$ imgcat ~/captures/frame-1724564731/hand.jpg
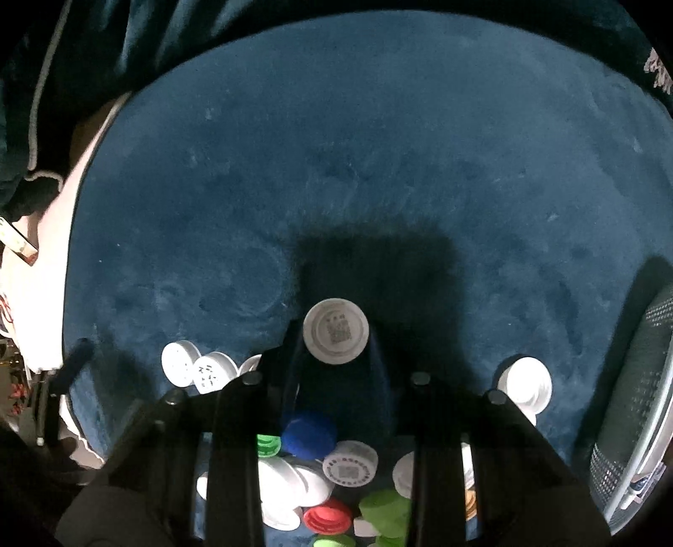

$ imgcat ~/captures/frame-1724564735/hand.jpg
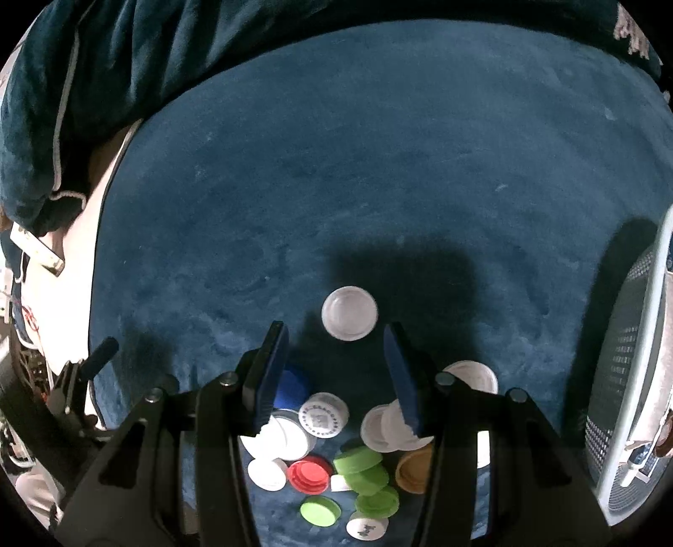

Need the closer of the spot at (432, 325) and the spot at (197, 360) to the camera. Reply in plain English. I'd say the spot at (432, 325).
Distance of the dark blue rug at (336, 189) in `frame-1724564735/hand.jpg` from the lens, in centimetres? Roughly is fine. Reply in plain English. The dark blue rug at (336, 189) in `frame-1724564735/hand.jpg` sits about 19 cm away.
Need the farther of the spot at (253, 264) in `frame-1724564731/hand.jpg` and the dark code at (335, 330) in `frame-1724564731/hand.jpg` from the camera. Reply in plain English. the spot at (253, 264) in `frame-1724564731/hand.jpg`
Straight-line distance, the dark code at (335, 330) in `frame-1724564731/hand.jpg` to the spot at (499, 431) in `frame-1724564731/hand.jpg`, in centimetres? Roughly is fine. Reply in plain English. My estimate is 8 cm.
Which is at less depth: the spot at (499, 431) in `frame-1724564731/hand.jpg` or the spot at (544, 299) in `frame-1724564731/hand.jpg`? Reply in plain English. That would be the spot at (499, 431) in `frame-1724564731/hand.jpg`.
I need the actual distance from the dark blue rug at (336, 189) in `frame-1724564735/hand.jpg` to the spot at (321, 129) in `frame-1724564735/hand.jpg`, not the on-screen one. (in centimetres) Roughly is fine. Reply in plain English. It's about 6 cm.
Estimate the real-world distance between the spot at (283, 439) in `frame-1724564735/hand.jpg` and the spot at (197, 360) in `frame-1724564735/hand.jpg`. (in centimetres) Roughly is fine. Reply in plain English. It comes to 11 cm.
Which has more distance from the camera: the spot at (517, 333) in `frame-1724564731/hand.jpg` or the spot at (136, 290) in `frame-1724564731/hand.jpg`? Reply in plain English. It would be the spot at (136, 290) in `frame-1724564731/hand.jpg`.
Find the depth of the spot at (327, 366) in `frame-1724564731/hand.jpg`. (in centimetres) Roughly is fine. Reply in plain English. About 15 cm.
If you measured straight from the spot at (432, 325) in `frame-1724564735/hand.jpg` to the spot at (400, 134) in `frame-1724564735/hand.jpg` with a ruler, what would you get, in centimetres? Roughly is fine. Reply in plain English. I get 15 cm.
